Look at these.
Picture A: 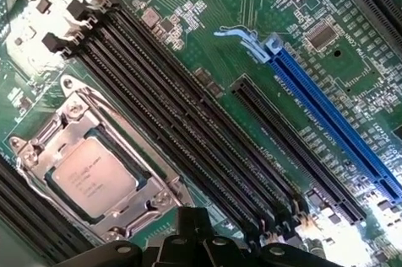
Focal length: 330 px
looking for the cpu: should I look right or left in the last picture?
left
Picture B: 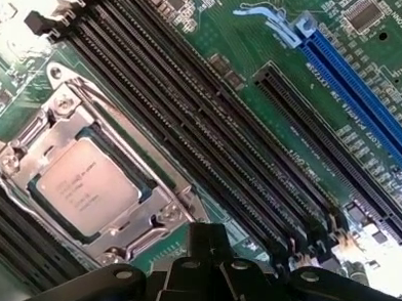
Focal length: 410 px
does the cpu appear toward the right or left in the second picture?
left
